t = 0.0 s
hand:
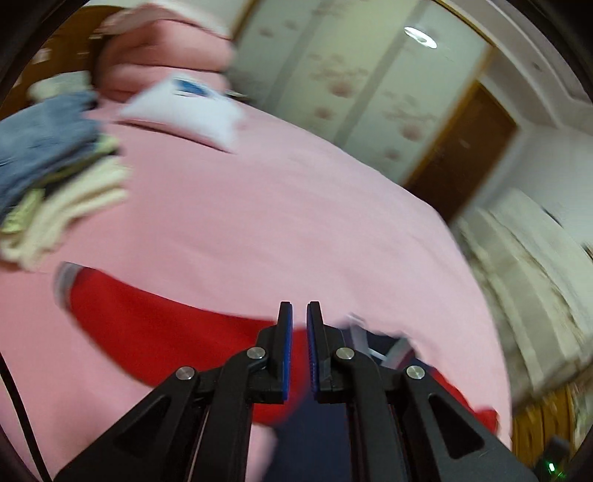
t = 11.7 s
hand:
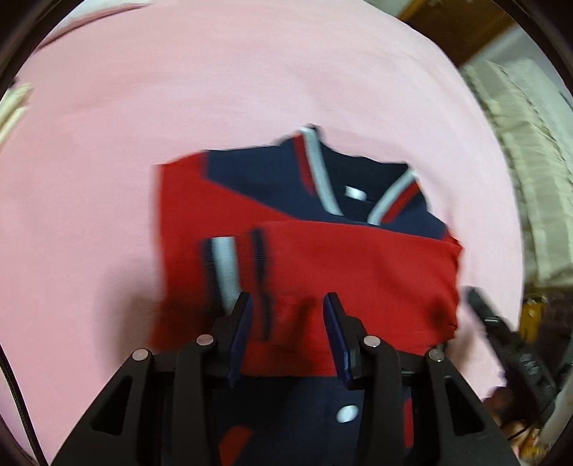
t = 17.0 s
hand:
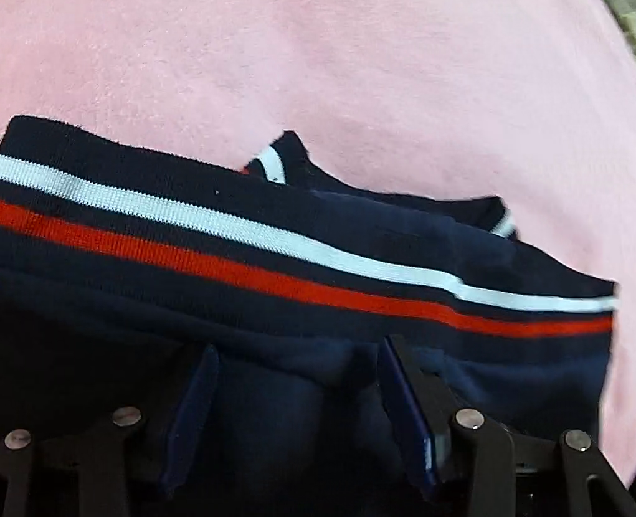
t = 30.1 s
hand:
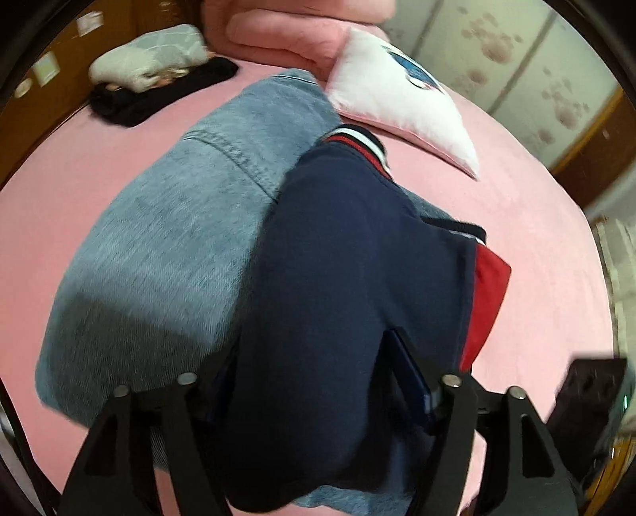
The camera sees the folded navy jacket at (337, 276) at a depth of 101 mm.
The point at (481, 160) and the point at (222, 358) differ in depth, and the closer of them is the point at (222, 358).
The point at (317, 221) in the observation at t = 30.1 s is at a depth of 112 mm.
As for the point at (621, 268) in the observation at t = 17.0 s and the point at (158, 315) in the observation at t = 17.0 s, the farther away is the point at (621, 268) in the observation at t = 17.0 s.
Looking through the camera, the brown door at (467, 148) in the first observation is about 1863 mm away.
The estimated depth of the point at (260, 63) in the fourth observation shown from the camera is 532 mm.
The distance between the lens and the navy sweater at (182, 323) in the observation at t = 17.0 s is 111 mm.
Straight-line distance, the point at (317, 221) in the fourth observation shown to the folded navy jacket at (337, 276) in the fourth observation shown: 29 mm.
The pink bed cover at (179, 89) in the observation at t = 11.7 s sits 171 mm from the camera.
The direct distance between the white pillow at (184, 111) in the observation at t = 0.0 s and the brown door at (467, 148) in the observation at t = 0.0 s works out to 2771 mm.
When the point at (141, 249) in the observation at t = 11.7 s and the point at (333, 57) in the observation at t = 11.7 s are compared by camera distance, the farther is the point at (333, 57) in the observation at t = 11.7 s.
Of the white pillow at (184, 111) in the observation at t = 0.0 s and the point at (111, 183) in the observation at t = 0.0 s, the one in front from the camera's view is the point at (111, 183) in the observation at t = 0.0 s.
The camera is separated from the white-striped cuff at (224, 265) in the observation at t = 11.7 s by 144 mm.
